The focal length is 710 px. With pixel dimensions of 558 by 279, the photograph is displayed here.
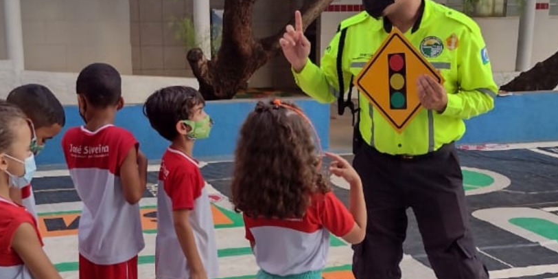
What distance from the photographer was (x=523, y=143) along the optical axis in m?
8.83

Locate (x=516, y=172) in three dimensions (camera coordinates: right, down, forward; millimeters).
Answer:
(2406, 337, 7264)

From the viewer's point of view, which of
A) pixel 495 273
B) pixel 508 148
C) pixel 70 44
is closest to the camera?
pixel 495 273

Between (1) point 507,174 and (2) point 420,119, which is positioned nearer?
(2) point 420,119

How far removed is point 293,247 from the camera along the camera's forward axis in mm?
2436

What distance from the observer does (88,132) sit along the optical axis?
2790 mm

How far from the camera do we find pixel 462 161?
7806 mm

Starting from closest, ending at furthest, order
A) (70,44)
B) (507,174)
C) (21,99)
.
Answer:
(21,99) → (507,174) → (70,44)

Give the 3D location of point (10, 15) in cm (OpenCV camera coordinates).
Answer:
(-315, -145, 833)

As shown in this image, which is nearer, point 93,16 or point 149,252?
point 149,252

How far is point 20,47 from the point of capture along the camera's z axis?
849 cm

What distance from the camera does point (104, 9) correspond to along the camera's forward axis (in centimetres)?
1050

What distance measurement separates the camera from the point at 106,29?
10.6 meters

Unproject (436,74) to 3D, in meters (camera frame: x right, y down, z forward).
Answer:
(0.60, -0.25, 2.75)

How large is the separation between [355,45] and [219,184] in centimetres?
373

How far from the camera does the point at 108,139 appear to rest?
2.76 meters

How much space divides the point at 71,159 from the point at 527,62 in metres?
10.1

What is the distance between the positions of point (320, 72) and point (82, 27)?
808 centimetres

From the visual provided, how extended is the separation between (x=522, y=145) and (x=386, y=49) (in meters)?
6.43

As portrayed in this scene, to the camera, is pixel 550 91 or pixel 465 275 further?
pixel 550 91

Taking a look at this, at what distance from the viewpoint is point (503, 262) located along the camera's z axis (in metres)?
4.66

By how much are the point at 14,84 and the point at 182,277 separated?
635 centimetres

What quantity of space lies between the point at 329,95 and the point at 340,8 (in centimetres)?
888
